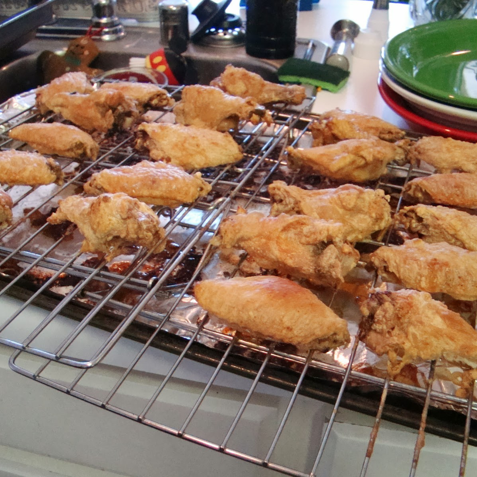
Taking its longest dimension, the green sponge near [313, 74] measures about 11 centimetres.
